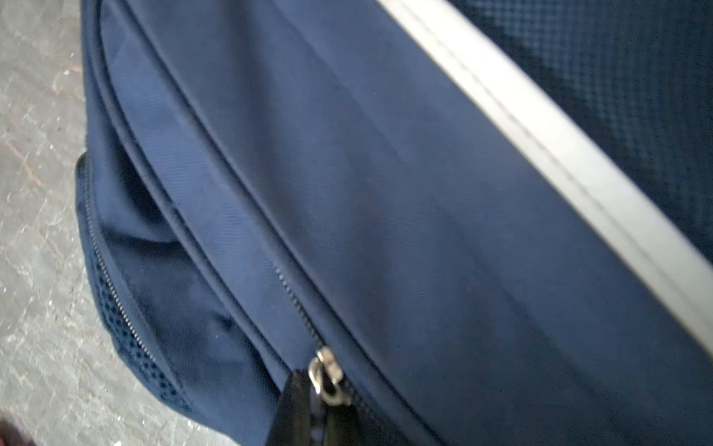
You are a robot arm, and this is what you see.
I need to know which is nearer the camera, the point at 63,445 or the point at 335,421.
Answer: The point at 335,421.
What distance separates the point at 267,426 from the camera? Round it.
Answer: Around 5 inches.
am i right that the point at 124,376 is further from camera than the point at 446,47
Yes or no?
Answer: Yes.
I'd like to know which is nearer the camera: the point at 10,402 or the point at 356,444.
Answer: The point at 356,444.
